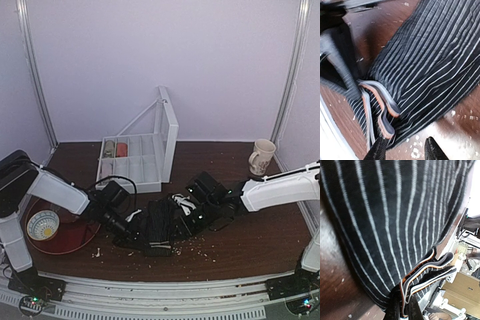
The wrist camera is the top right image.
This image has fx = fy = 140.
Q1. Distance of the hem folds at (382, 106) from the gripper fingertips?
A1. 2.4 in.

